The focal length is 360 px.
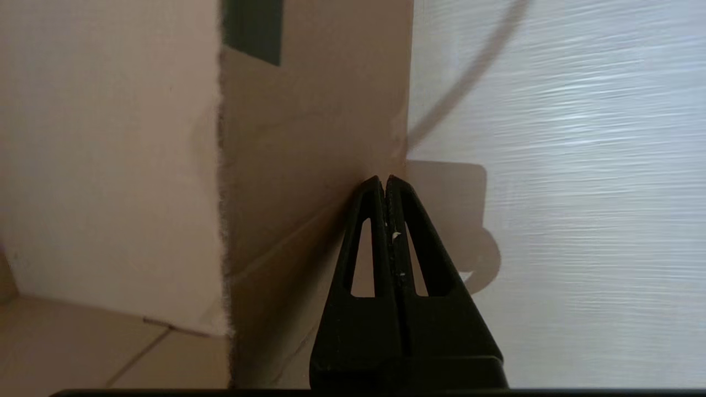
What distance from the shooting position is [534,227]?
6.77 inches

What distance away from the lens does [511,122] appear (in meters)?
0.166

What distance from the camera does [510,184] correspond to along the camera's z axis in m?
0.170

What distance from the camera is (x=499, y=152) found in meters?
0.168

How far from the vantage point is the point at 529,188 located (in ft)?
0.559
